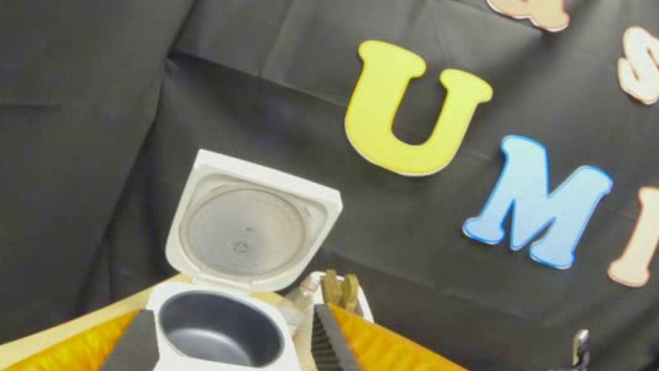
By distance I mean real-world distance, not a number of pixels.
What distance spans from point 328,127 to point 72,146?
0.67 m

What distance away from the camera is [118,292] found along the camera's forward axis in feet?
3.80

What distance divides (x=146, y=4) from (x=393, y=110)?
72.8 cm

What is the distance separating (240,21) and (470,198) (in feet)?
2.77

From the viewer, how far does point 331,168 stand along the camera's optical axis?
1.03 metres

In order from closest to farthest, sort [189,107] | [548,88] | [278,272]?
[278,272] < [548,88] < [189,107]

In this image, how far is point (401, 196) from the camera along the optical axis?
3.336 ft

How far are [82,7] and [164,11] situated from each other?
29.9 centimetres

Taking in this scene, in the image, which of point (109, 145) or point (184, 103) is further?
point (184, 103)

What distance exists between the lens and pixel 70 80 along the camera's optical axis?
723mm

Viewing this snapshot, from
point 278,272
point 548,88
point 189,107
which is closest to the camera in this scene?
point 278,272

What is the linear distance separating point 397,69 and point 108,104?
30.00 inches

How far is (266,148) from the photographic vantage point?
3.446 feet

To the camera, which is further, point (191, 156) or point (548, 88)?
point (191, 156)

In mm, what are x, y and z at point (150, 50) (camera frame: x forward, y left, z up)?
(943, 488, 425)

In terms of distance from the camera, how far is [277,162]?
1053 millimetres

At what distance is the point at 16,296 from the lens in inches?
30.38

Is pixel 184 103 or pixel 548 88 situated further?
pixel 184 103

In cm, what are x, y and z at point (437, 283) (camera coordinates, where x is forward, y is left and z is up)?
(104.7, -31.3, -31.1)

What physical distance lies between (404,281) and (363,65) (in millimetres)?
668

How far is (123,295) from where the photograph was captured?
1.16 m

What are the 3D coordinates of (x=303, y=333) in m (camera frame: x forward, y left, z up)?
(0.752, 0.039, -0.345)

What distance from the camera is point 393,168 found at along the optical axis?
3.273ft
